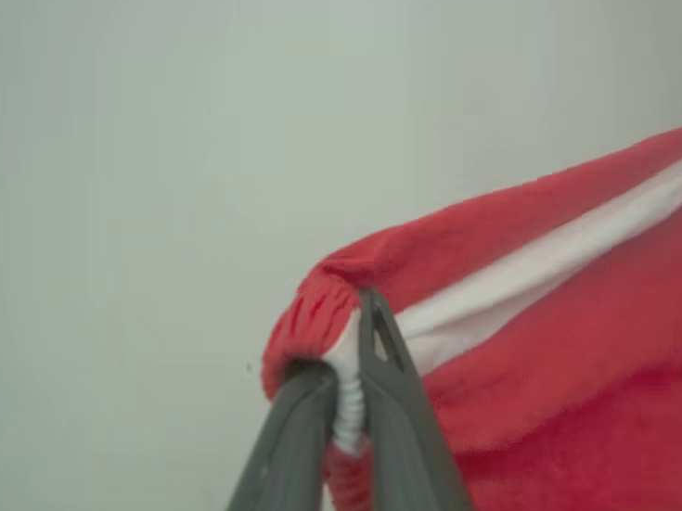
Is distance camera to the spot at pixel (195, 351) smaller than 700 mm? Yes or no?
yes
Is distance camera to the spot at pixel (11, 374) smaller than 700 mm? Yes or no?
yes
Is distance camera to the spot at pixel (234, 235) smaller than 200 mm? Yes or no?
no
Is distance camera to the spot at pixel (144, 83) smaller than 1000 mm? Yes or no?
yes
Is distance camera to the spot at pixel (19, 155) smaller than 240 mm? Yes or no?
no
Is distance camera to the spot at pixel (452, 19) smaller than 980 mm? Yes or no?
yes
